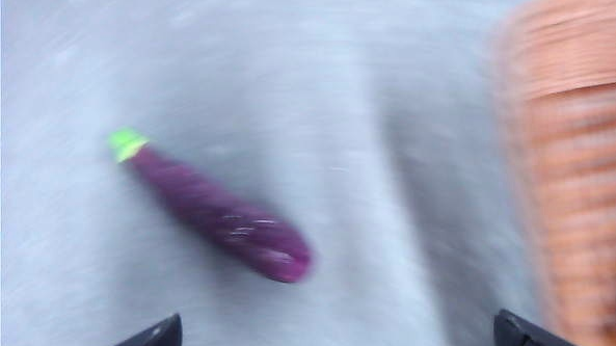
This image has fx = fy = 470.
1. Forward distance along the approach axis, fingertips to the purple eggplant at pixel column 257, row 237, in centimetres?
About 17.9cm
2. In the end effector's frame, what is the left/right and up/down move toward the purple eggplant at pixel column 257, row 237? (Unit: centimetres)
5.6cm to the left, 4.2cm down
